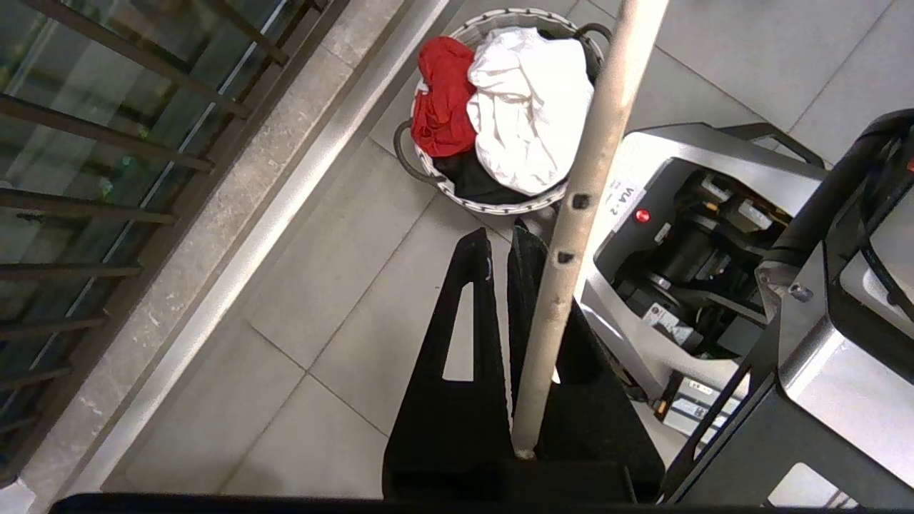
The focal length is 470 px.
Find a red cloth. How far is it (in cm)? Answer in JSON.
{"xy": [443, 130], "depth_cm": 84.6}
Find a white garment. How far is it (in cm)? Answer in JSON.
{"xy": [528, 104], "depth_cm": 78.2}
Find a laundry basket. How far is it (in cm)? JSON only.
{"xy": [560, 31], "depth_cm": 83.3}
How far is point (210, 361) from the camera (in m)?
1.26
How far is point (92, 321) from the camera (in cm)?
90.4
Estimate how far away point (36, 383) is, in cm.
94.1
